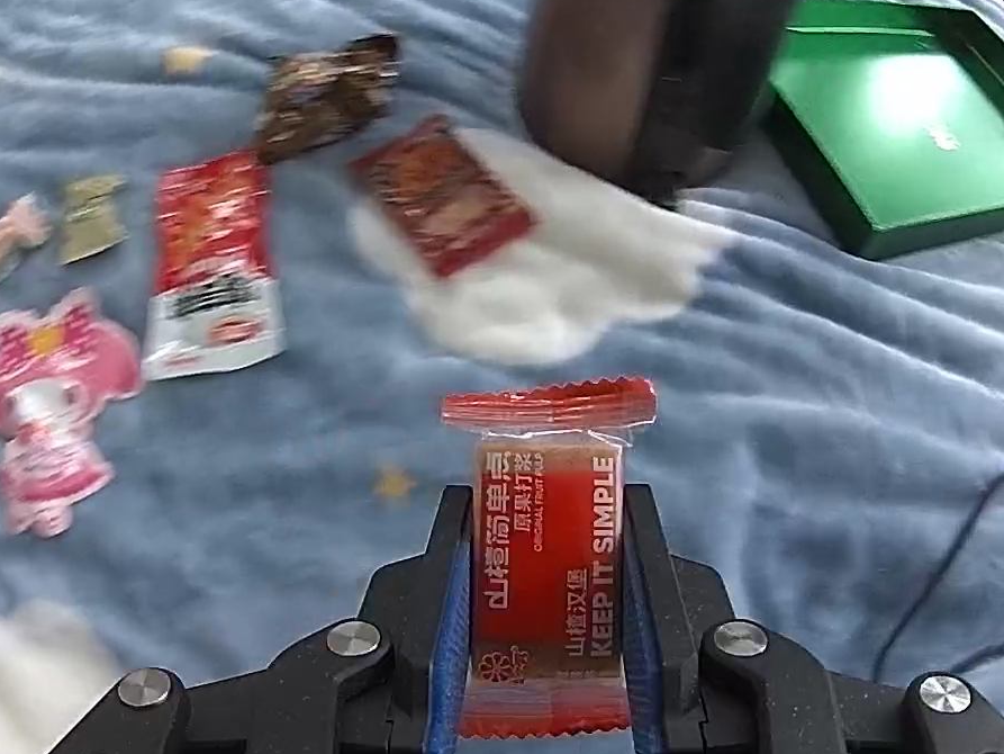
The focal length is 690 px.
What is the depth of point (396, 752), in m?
0.061
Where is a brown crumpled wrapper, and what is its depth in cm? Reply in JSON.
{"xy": [326, 96], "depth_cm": 33.9}
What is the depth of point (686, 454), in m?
0.291
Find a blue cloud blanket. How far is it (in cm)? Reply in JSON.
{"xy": [761, 358], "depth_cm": 31.9}
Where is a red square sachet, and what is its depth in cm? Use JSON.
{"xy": [444, 193], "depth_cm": 34.1}
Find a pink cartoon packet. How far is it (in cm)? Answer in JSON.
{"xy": [48, 410], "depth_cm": 27.0}
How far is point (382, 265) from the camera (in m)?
0.329
